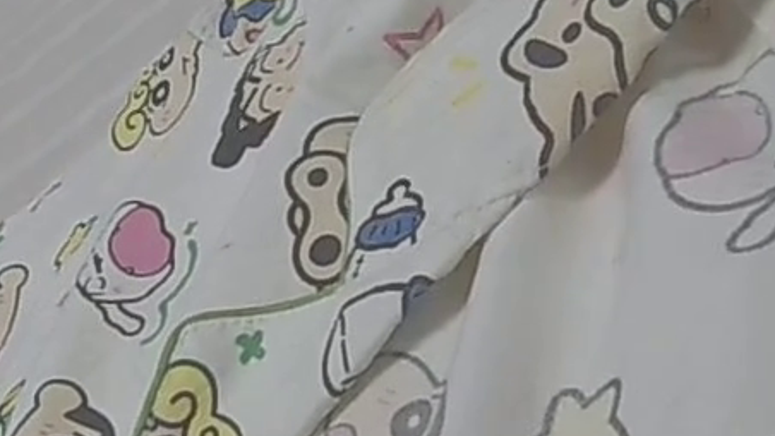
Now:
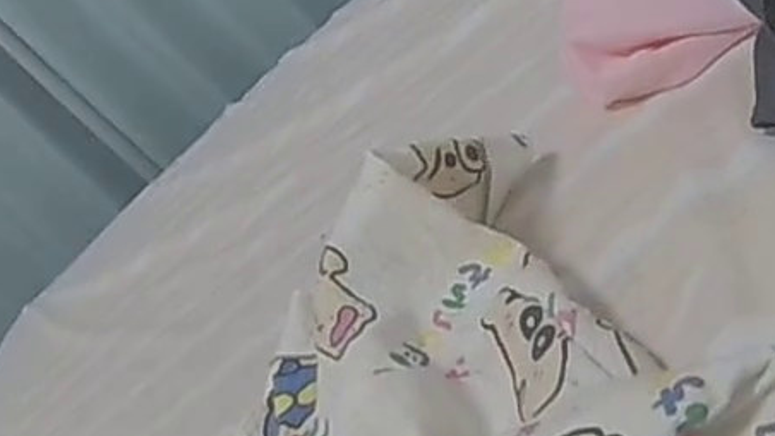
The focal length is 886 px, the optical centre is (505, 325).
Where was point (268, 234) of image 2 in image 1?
out of view
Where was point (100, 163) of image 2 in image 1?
out of view
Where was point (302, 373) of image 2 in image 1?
out of view
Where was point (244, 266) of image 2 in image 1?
out of view
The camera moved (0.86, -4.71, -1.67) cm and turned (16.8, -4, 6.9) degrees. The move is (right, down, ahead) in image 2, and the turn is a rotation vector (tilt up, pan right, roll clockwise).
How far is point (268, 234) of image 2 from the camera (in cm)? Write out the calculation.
Same point in image 1: out of view, so can't triangulate
Depth by eye ≈ 62.8 cm
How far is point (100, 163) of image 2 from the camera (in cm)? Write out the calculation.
Same point in image 1: out of view, so can't triangulate
Depth by eye ≈ 160.9 cm
